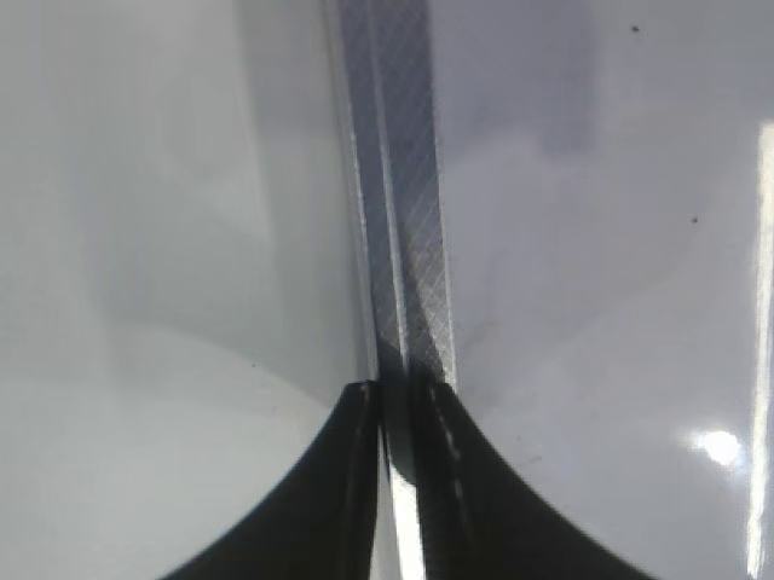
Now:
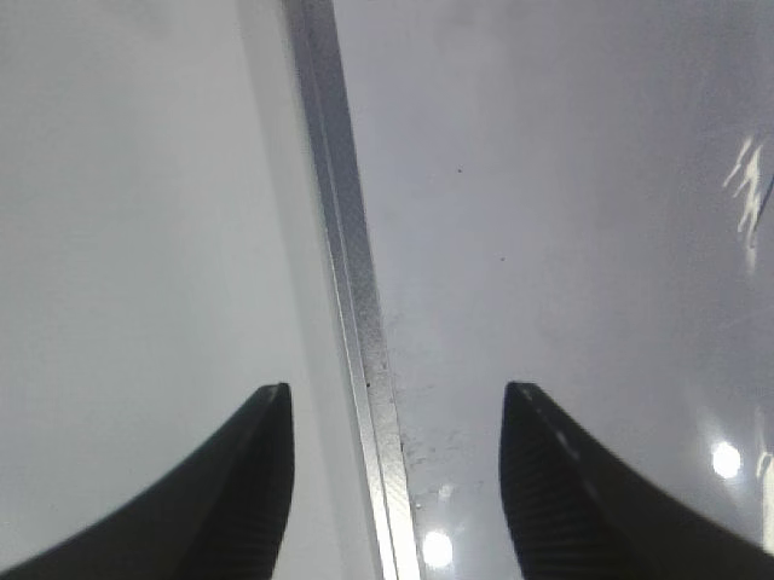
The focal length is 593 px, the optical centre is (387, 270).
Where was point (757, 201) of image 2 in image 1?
out of view
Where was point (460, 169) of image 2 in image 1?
[635, 19]
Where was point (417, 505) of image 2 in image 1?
out of view
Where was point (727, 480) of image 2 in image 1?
out of view
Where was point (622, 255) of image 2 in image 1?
out of view
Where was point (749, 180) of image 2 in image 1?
out of view
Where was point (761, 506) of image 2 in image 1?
out of view
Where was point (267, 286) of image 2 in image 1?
[227, 246]
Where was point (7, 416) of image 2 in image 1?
out of view
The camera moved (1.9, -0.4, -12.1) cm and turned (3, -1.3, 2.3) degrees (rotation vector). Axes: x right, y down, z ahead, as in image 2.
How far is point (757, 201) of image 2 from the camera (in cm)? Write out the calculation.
Same point in image 1: out of view, so can't triangulate
Estimated depth ≈ 26.5 cm
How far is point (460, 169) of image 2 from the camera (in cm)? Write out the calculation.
Same point in image 1: (635, 19)
Lens distortion: small
With the camera's turn undone = (635, 19) rotated by (-3, 1.3, -2.3) degrees = (636, 43)
Shift in x = 636 - 460 = 176 px
Pixels from centre = 636 - 387 = 249 px
Depth = (focal length * move right - pixels from centre * move ahead) / shift = (593 * 1.9 - 249 * (-12.1)) / 176 = (1126.7 - (-3012.9)) / 176 = 4139.6 / 176 = 23.5 cm
